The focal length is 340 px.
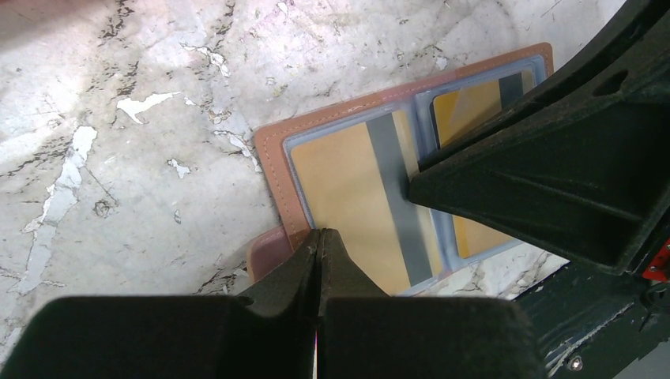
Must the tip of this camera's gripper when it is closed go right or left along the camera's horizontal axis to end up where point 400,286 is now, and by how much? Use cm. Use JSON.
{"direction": "right", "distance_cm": 3.9}

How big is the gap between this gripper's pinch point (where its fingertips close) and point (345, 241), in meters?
0.013

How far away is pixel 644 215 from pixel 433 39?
0.108 m

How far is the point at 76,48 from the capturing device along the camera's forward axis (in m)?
0.112

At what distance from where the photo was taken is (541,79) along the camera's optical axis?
0.178 meters

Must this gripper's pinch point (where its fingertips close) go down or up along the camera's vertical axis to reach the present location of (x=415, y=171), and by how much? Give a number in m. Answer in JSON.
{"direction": "up", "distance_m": 0.029}

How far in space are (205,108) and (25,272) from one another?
0.280 ft

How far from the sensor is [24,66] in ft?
0.356

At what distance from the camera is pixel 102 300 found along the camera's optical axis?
0.033 meters

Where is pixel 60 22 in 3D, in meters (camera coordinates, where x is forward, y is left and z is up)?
(0.110, 0.090, 0.055)

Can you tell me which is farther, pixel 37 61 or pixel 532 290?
pixel 532 290

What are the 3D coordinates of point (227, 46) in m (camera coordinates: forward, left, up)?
(0.128, 0.042, 0.055)

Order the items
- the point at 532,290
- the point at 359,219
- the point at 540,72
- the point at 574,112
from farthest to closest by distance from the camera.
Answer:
1. the point at 532,290
2. the point at 540,72
3. the point at 359,219
4. the point at 574,112

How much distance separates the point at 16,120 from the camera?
0.362ft

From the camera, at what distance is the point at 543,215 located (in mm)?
133

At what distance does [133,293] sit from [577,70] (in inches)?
7.32

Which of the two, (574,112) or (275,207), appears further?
(275,207)

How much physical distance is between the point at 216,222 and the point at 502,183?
0.115m

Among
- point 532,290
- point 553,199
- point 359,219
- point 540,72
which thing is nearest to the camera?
point 553,199

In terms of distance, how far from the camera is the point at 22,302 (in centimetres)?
12.1

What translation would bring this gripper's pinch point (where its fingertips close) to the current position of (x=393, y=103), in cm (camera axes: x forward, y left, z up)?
(0.5, -3.2, 5.9)

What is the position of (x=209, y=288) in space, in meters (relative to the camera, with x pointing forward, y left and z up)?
(0.144, 0.054, -0.040)

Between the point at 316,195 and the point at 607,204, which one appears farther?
the point at 316,195

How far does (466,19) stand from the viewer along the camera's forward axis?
16.3 centimetres

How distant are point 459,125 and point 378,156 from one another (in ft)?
0.145

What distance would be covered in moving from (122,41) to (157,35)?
12mm

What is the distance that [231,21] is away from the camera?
12.7 centimetres
